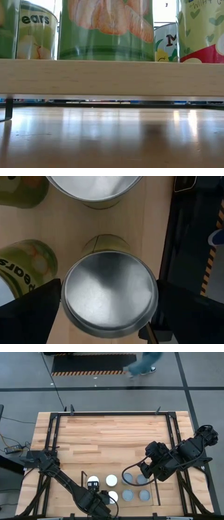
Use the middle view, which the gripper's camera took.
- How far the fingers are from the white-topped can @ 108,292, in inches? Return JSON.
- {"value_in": 0.2}
